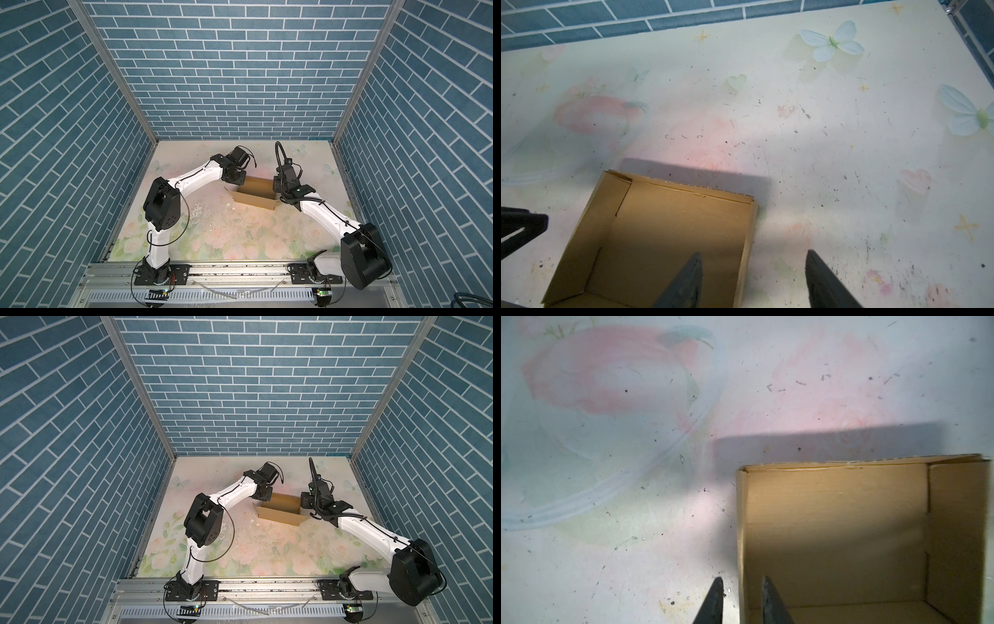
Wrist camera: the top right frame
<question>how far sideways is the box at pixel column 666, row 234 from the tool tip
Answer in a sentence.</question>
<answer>It's 11.3 centimetres left.</answer>
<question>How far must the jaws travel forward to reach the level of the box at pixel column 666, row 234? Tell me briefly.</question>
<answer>Approximately 10.5 centimetres.</answer>
